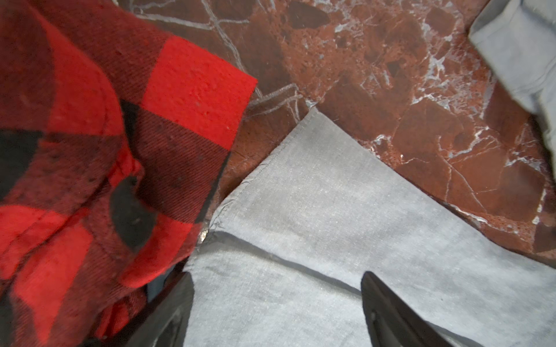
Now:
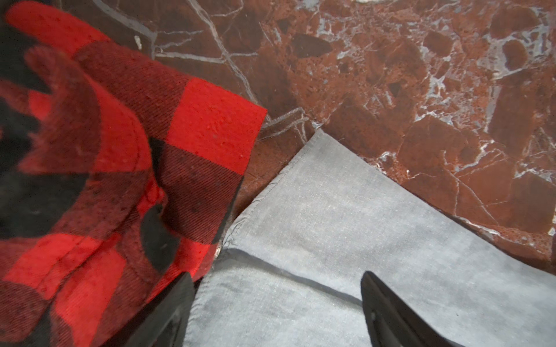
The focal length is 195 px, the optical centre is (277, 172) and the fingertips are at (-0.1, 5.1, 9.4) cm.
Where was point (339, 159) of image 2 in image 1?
[333, 140]
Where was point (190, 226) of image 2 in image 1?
[170, 203]
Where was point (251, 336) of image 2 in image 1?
[237, 319]
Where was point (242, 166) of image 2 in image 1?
[228, 139]
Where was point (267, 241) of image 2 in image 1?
[255, 224]
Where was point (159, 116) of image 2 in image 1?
[133, 75]
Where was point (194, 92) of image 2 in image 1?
[174, 52]
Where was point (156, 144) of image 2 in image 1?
[130, 108]
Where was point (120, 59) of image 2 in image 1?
[83, 4]
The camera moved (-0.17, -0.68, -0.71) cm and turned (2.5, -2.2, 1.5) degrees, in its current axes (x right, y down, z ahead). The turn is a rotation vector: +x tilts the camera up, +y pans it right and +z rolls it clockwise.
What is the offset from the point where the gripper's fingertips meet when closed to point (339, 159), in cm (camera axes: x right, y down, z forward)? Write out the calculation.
Same point in image 1: (333, 140)
Lens distortion: small, but non-square pixels can throw off triangulation
Depth by eye ≈ 14.4 cm
Right of the camera = (x − centre x) × depth ÷ focal length = (339 − 277) × 14.4 ÷ 195 = 4.6 cm
Down from the camera = (y − centre y) × depth ÷ focal length = (159 − 172) × 14.4 ÷ 195 = -1.0 cm
From the fingertips = (right, down, depth) − fingertips = (4.6, -1.0, 14.4) − (-0.1, 5.1, 9.4) = (4.7, -6.1, 5.0) cm
Between the fingers? no
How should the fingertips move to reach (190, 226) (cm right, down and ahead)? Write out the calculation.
Same point in image 1: (170, 203)
Lens distortion: small, but non-square pixels can throw off triangulation
Depth by eye ≈ 9.9 cm
Right of the camera ≈ -4.4 cm
Down from the camera ≈ 2.5 cm
From the fingertips = (right, down, depth) − fingertips = (-4.4, 2.5, 9.9) − (-0.1, 5.1, 9.4) = (-4.3, -2.6, 0.5) cm
Between the fingers? no
